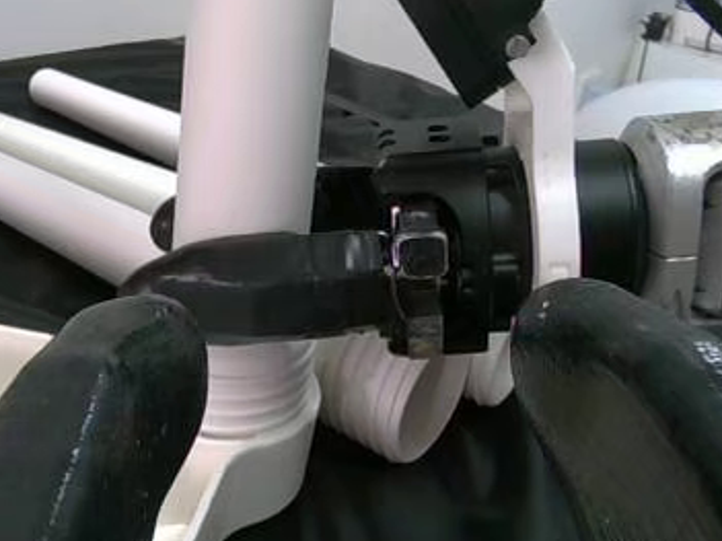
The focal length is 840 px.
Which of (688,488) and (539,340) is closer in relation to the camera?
(688,488)

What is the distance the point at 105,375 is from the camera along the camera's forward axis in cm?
7.5

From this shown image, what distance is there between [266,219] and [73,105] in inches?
15.13

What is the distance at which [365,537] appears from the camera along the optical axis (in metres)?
0.28

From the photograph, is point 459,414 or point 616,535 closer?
point 616,535

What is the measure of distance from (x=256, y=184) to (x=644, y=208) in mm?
101

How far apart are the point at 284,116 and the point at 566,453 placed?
13.6 centimetres

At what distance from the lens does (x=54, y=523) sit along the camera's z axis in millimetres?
59

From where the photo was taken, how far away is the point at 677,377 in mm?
73

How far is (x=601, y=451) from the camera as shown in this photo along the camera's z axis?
84mm

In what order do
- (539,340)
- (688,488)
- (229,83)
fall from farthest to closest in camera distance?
(229,83)
(539,340)
(688,488)

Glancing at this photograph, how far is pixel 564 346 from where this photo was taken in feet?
0.30

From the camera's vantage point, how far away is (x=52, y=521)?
0.193 feet

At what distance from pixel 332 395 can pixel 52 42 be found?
56.1cm

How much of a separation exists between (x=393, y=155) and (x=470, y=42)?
0.116ft

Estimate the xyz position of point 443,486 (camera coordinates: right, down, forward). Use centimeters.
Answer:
(2.9, 7.7, 30.7)

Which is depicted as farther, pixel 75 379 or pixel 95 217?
pixel 95 217

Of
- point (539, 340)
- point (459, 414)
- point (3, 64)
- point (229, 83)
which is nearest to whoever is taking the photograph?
point (539, 340)

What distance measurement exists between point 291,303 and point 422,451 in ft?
0.38

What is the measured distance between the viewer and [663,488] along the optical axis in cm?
7.1

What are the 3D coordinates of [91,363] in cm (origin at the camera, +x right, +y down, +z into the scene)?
(-2.5, 0.8, 7.6)

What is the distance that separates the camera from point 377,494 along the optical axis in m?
0.30

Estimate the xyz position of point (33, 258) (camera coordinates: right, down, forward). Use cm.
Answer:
(-15.3, -0.6, 38.5)
